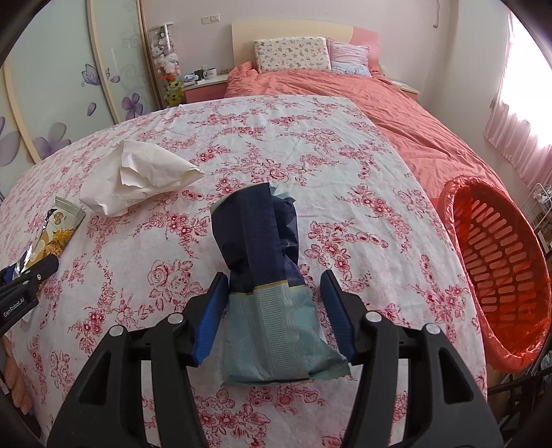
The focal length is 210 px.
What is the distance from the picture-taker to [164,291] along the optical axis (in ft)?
0.402

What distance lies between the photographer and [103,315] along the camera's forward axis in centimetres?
10.6

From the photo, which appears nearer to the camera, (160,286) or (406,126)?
(160,286)

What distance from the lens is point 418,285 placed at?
122 mm

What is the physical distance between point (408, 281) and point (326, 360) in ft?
0.285

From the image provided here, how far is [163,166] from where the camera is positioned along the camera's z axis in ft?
0.502

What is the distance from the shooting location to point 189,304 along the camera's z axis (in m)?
0.083

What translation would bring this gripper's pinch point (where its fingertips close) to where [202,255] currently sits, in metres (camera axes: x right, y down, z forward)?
(-0.052, -0.015, 0.012)

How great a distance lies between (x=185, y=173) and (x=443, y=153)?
105.8cm

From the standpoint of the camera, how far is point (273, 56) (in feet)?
4.681

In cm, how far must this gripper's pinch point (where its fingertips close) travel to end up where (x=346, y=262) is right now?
4.8

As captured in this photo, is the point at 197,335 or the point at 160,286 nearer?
the point at 197,335

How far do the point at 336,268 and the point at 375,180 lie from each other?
10.7 centimetres

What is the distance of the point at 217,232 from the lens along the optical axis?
12.5 centimetres

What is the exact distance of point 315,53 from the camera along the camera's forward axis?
143.6cm

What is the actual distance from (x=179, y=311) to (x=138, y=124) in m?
0.371

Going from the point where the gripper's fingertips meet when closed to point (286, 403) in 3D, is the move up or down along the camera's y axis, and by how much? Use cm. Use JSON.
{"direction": "down", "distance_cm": 5.8}

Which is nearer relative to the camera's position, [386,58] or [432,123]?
[432,123]

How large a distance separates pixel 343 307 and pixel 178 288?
0.334 feet

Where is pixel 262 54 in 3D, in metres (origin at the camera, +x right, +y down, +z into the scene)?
(-0.120, -1.480, 1.411)

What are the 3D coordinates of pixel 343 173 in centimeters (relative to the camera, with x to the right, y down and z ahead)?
(6.5, -4.9, 19.4)

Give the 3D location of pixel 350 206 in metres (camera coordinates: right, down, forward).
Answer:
(0.061, -0.015, 0.167)

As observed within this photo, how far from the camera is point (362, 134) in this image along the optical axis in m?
0.248

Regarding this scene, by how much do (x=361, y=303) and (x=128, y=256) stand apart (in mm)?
163

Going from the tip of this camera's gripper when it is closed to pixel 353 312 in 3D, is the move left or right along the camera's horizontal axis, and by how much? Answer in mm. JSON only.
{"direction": "right", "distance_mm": 30}

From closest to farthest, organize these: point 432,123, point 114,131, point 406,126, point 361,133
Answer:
point 361,133
point 114,131
point 406,126
point 432,123

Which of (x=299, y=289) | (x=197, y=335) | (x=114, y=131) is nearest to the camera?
(x=197, y=335)
